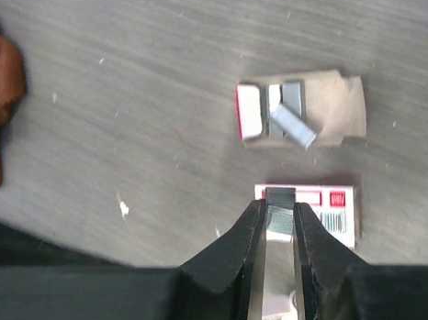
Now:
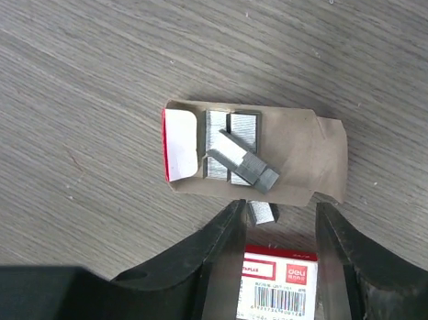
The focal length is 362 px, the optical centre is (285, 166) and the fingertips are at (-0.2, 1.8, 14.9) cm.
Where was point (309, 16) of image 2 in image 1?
[331, 8]
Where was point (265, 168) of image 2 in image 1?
[307, 130]
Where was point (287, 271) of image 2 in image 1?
[331, 197]
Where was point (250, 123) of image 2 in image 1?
[296, 92]
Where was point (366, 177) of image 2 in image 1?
[386, 119]
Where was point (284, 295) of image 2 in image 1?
[329, 217]
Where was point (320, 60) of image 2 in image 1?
[342, 37]
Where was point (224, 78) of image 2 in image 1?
[277, 61]
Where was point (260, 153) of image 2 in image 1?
[305, 113]
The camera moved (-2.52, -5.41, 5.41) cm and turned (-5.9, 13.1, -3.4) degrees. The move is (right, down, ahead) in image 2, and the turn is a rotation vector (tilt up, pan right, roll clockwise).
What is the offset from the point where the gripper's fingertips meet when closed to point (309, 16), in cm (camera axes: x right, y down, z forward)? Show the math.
Match in image 1: (331, 8)
Lens distortion: small
Without the rotation = (331, 8) rotated by (5.9, -13.1, 3.4) degrees = (259, -37)
Shift in y = -37 - 16 = -53 px
Pixels from centre = -37 - 166 = -203 px
Depth = (focal length * move down - pixels from centre * move ahead) / shift = (362 * (-5.41) - (-203) * 5.41) / (-53) = (-1958.42 - (-1098.23)) / (-53) = -860.19 / (-53) = 16.2 cm
Right of the camera = (x - centre x) * depth / focal length = (309 - 285) * 16.2 / 362 = 1.1 cm
Down from the camera = (y - centre y) * depth / focal length = (16 - 166) * 16.2 / 362 = -6.7 cm
Offset = (right, down, depth) - fingertips = (1.1, -6.7, 16.2) - (-0.2, 1.8, 14.9) = (1.3, -8.5, 1.3) cm
Would closing now pinch that exact spot? no
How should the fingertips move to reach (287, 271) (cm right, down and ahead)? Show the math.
Match in image 1: (331, 197)
Lens distortion: small
Without the rotation = (331, 197) rotated by (5.9, -13.1, 3.4) degrees = (247, 160)
Shift in y = 160 - 271 = -111 px
Pixels from centre = 160 - 166 = -6 px
Depth = (focal length * move down - pixels from centre * move ahead) / shift = (362 * (-5.41) - (-6) * 5.41) / (-111) = (-1958.42 - (-32.46)) / (-111) = -1925.96 / (-111) = 17.4 cm
Right of the camera = (x - centre x) * depth / focal length = (287 - 285) * 17.4 / 362 = 0.1 cm
Down from the camera = (y - centre y) * depth / focal length = (271 - 166) * 17.4 / 362 = 5.0 cm
Offset = (right, down, depth) - fingertips = (0.1, 5.0, 17.4) - (-0.2, 1.8, 14.9) = (0.3, 3.2, 2.5) cm
Would closing now pinch that exact spot? no
